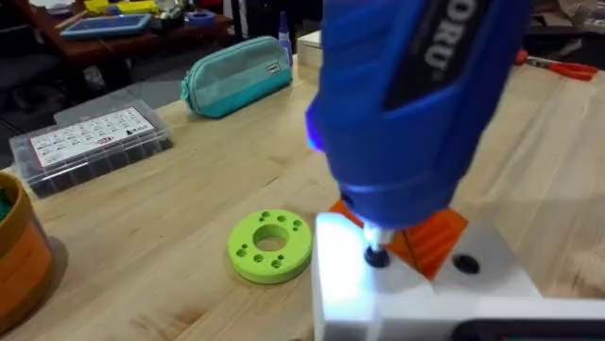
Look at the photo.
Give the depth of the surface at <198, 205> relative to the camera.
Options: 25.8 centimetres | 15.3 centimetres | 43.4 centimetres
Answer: 43.4 centimetres
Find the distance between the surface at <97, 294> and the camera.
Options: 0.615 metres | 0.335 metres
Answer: 0.335 metres
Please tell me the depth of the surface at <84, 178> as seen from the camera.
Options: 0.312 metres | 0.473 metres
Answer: 0.473 metres
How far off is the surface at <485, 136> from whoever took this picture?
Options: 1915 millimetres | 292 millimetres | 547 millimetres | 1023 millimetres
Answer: 547 millimetres
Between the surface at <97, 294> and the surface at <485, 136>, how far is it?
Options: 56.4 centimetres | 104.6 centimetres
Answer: 56.4 centimetres
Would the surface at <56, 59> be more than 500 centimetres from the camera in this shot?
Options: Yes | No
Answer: No
